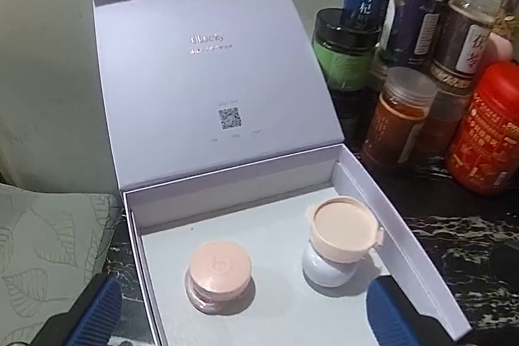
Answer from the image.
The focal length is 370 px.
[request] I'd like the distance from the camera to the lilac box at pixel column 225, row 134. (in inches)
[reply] around 13.3 inches
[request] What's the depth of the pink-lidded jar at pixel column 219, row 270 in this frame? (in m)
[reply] around 0.288 meters
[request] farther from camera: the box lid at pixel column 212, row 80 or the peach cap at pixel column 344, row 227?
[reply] the box lid
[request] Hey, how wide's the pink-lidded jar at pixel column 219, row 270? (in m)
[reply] around 0.054 meters
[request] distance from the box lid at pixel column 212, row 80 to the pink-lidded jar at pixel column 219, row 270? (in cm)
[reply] around 18.1 centimeters
